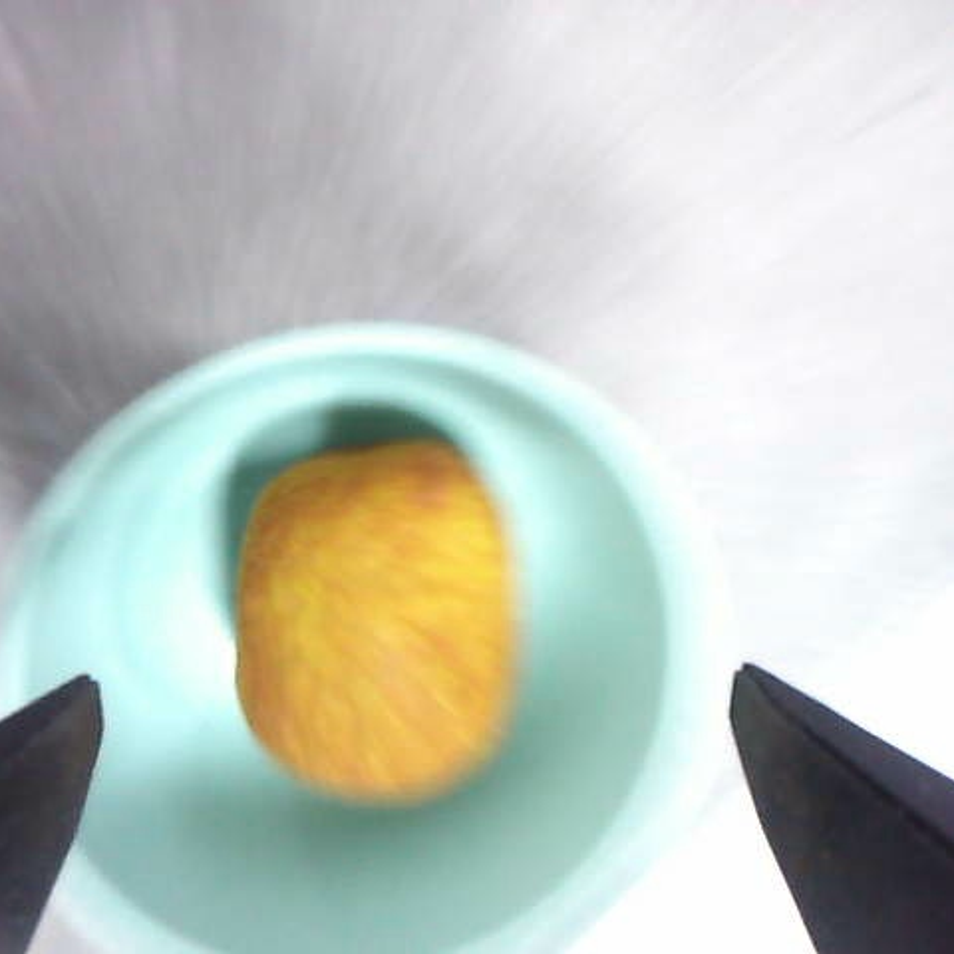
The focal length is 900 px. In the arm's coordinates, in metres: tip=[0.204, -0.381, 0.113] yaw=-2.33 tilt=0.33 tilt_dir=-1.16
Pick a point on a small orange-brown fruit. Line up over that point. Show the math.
Small orange-brown fruit: at (376, 601)
Going straight down, the gripper lands at: (394, 622)
Error right in the picture ≈ -0.003 m
Error up in the picture ≈ 0.004 m
Picture right, in the arm's axes = (cos(yaw), sin(yaw)) = (cos(-2.33), sin(-2.33)) = (-0.688, -0.725)
Picture up, in the arm's axes = (-sin(yaw), cos(yaw)) = (0.725, -0.688)
Move = error right * picture right + error up * picture up = -0.003 * (-0.688, -0.725) + 0.004 * (0.725, -0.688) = (0.005, -0.001) m
New position = tip + move = (0.204, -0.381) + (0.005, -0.001) = (0.209, -0.382) m
Distance to move = sqrt(0.005^2 + (-0.001)^2) = 0.005 m
Already lined up (within 0.02 m)? 0.005 < 0.02, so yes
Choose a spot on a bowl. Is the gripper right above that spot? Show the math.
Bowl: at (203, 853)
Going straight down, the gripper lands at: (394, 622)
Error right in the picture ≈ -0.037 m
Error up in the picture ≈ -0.049 m
Picture right, in the arm's axes = (cos(yaw), sin(yaw)) = (cos(-2.33), sin(-2.33)) = (-0.688, -0.725)
Picture up, in the arm's axes = (-sin(yaw), cos(yaw)) = (0.725, -0.688)
Move = error right * picture right + error up * picture up = -0.037 * (-0.688, -0.725) + (-0.049) * (0.725, -0.688) = (-0.010, 0.061) m
New position = tip + move = (0.204, -0.381) + (-0.010, 0.061) = (0.194, -0.320) m
Distance to move = sqrt((-0.010)^2 + 0.061^2) = 0.062 m
Lined up (within 0.02 m)? 0.062 >= 0.02, so no
